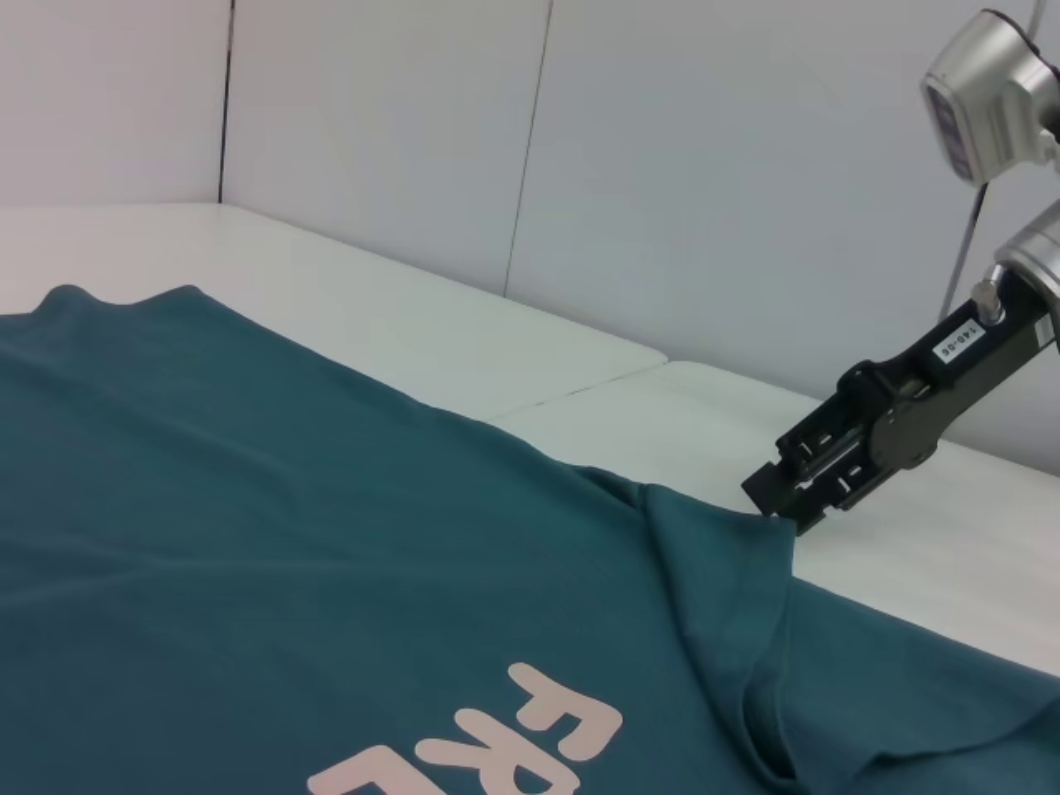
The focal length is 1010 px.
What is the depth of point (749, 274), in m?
0.825
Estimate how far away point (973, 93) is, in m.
0.476
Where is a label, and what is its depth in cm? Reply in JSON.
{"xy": [969, 332], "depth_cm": 49.2}
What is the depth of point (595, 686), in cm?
35.6
